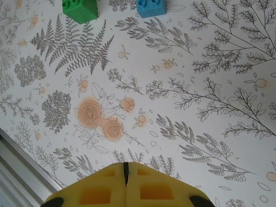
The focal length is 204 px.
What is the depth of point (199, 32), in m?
0.229
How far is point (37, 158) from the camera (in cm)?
31.3
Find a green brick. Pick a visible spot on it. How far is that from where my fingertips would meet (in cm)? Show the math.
Where the fingertips would meet: at (125, 173), depth ≈ 9.3 cm
Green brick: at (79, 3), depth ≈ 25.5 cm
Forward = object depth − fingertip depth = 25.5 − 9.3 = 16.2 cm
Right of the fingertips ≈ -5.7 cm
Down from the fingertips ≈ -15.2 cm
Distance = √(forward² + right² + down²) = √(16.2² + (-5.7)² + (-15.2)²) = 22.9 cm
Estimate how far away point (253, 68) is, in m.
0.204
